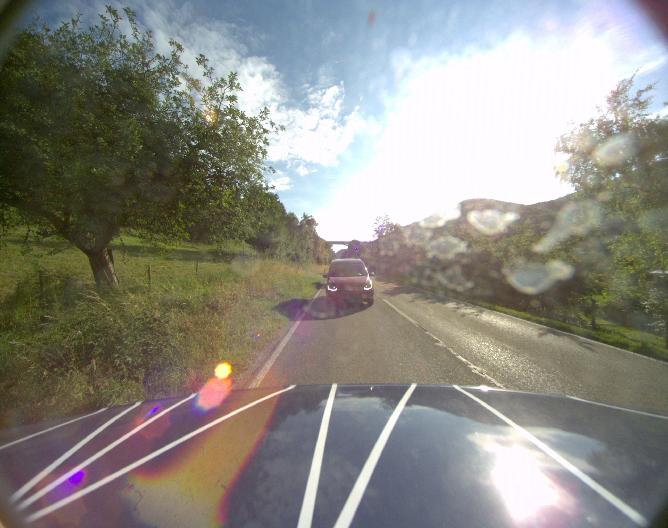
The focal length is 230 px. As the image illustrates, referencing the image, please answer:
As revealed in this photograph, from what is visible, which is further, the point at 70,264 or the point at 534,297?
the point at 70,264

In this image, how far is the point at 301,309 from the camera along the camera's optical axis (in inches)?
352

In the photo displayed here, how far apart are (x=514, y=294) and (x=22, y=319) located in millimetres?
17536

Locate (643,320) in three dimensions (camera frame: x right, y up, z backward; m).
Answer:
(13.08, -2.30, -9.96)

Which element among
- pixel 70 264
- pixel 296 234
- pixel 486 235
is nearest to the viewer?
pixel 70 264

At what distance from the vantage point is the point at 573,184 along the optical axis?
1141 centimetres

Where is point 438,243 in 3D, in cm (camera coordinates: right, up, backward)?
(788, 176, -1788)

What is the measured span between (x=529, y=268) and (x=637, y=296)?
5.45m

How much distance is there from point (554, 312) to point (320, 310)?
950 centimetres

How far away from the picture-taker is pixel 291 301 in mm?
9439

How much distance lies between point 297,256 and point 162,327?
26.3 m

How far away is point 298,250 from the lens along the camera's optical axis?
3067 centimetres

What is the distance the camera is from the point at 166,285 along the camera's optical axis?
8.02 metres

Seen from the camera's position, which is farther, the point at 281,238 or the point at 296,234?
the point at 296,234

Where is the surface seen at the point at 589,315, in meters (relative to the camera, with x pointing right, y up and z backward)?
(10.86, -2.08, -10.01)

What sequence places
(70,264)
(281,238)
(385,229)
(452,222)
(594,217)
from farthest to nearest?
(385,229) → (281,238) → (452,222) → (70,264) → (594,217)

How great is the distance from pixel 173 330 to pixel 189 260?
15.6 meters

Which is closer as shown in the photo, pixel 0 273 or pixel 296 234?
pixel 0 273

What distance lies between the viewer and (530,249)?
12835 mm

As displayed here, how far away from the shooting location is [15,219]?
5.91 m

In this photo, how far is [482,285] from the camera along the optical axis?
13.5 meters

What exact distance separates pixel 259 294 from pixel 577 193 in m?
15.5

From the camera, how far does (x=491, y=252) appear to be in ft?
39.6
